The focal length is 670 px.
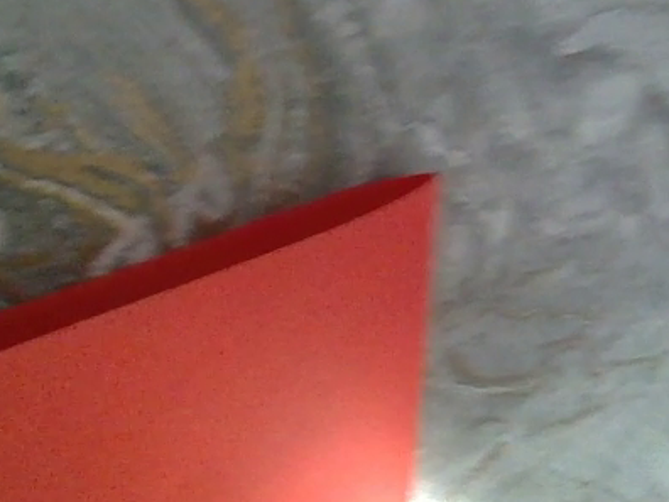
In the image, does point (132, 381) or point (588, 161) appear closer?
point (132, 381)

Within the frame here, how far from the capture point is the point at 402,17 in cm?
9.5

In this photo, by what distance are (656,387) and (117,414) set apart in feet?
0.731

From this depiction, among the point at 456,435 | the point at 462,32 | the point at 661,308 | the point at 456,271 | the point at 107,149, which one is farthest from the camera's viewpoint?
the point at 661,308

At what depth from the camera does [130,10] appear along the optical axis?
69 millimetres

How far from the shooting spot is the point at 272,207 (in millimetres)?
91

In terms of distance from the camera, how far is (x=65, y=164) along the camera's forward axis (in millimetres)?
70

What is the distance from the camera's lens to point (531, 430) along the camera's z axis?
18.3 cm

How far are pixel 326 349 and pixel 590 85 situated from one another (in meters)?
0.075

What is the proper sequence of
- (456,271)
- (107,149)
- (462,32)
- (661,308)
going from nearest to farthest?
(107,149), (462,32), (456,271), (661,308)

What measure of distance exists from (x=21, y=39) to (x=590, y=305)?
0.502 feet

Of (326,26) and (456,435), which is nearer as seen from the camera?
(326,26)

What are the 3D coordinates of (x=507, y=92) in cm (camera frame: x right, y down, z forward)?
(3.0, -2.7, 11.7)

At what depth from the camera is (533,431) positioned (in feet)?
0.604

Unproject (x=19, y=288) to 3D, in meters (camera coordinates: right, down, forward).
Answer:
(-0.035, 0.004, 0.071)

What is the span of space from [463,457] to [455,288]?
55 mm

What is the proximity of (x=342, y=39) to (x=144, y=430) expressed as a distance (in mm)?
58

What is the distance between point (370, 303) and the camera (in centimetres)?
11.1

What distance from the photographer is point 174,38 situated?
0.241 ft

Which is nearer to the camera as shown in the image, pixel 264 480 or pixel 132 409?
pixel 132 409

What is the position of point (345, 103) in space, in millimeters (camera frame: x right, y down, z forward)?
(1, -20, 93)

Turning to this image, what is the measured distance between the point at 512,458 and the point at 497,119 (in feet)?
0.343

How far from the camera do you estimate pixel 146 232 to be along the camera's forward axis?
0.079 meters
